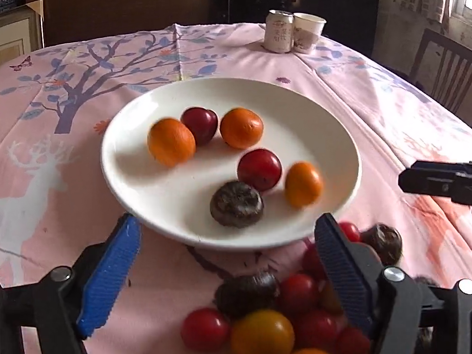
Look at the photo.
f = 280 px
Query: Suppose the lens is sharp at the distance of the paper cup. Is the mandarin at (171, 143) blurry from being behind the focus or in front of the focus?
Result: in front of the focus
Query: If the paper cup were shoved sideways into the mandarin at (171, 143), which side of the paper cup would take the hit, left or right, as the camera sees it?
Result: left
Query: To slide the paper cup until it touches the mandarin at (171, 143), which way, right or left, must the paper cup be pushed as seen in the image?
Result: left
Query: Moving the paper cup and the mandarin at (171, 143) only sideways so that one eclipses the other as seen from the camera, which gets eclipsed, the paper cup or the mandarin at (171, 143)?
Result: the paper cup
